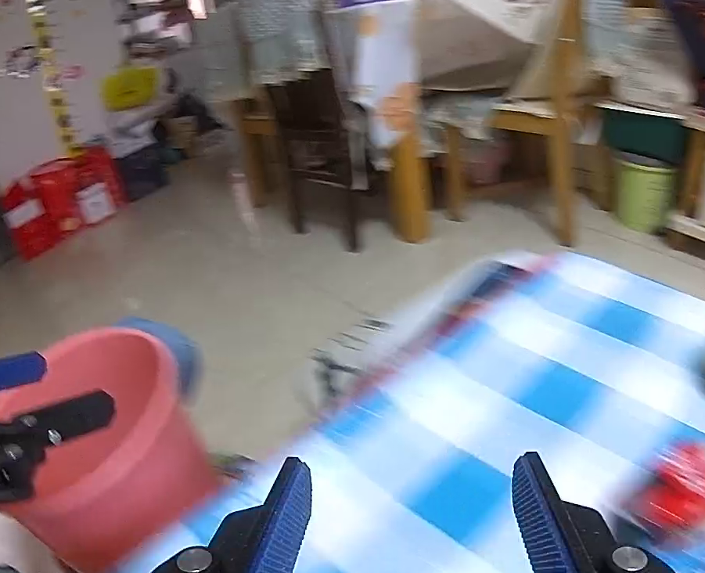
What's nearer the camera in this picture, the surface at (83, 91) or the surface at (352, 242)?
Answer: surface at (352, 242)
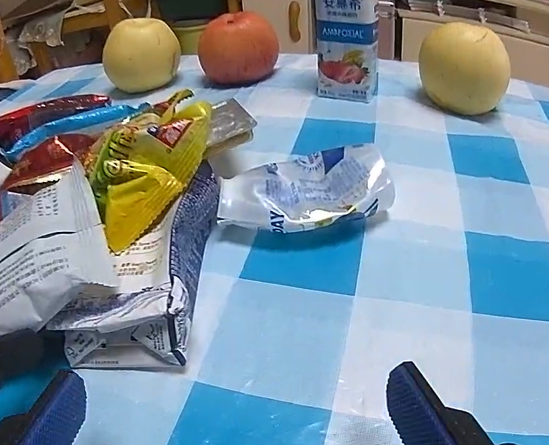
What's nearer the camera in this picture, the surface at (285, 95) or the surface at (200, 294)?
Answer: surface at (200, 294)
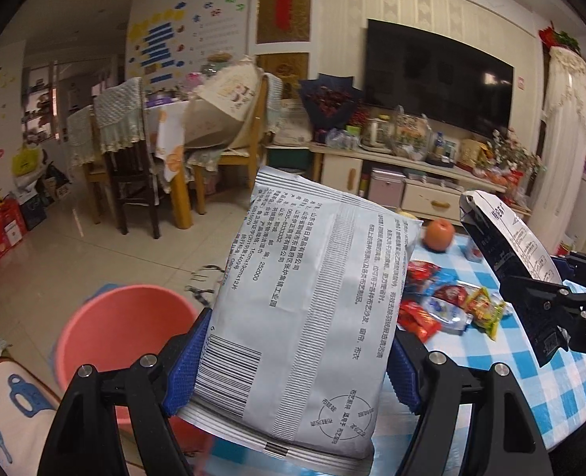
What's nearer the camera in this picture, the surface at (202, 221) or the surface at (359, 397)?
Answer: surface at (359, 397)
